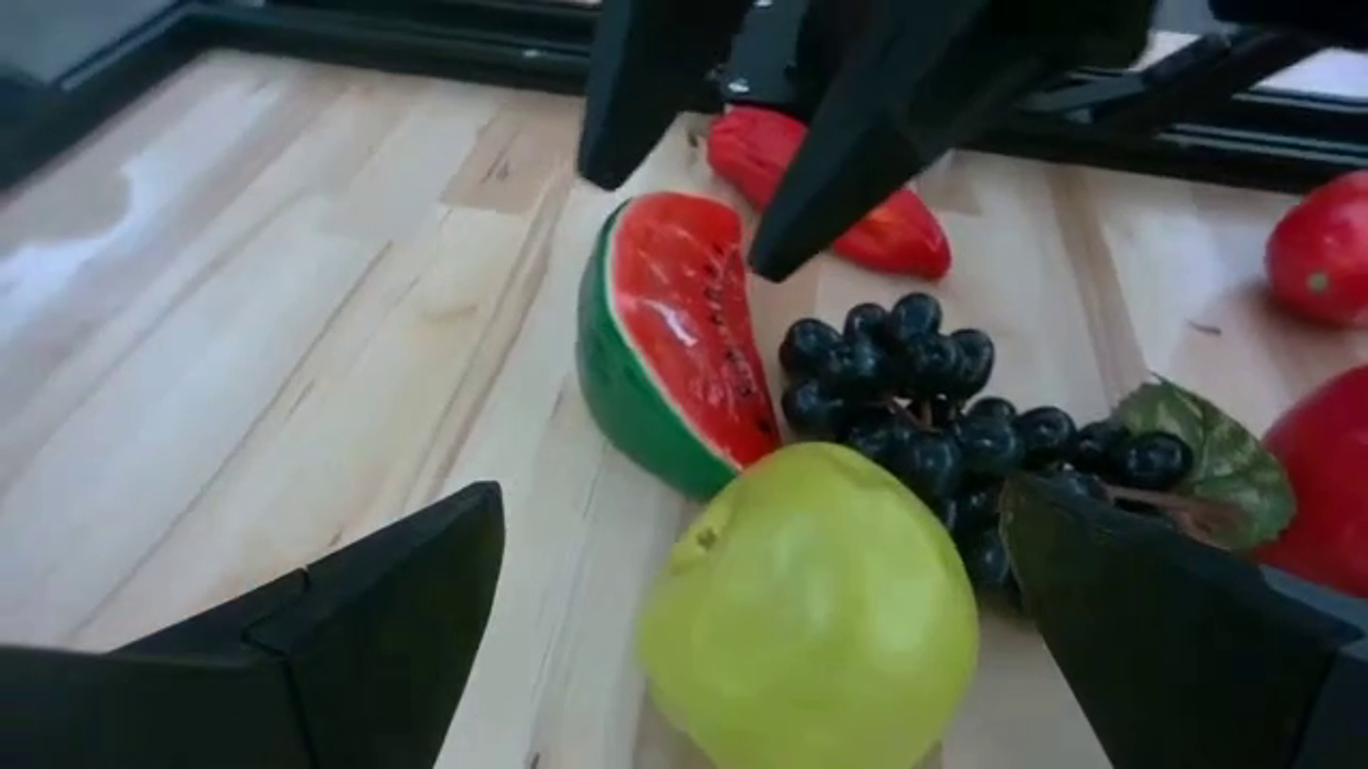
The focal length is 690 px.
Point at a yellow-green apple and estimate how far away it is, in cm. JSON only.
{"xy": [813, 609], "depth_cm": 13.1}
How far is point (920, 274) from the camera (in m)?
0.291
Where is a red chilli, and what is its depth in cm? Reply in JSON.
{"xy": [892, 233], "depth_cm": 28.4}
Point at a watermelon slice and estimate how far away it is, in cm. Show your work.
Pixel: (667, 338)
Endpoints: (578, 363), (753, 333)
Size in the image = √((753 - 578)² + (363 - 333)²) = 178 px
Physical size ≈ 6.3 cm
Depth = focal length · physical size / size in the image = 690 · 6.3 / 178 = 24.4 cm
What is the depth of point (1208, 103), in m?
0.338
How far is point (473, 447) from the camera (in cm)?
23.1
